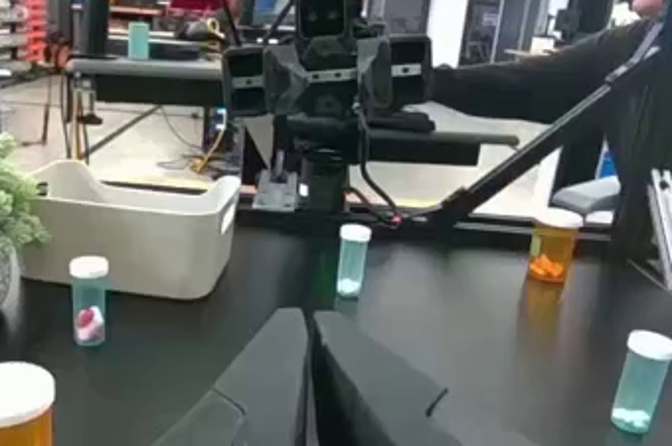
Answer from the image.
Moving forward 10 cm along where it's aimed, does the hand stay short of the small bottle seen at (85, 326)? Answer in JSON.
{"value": true}

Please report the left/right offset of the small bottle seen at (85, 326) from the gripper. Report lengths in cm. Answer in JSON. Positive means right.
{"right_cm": -11.3}

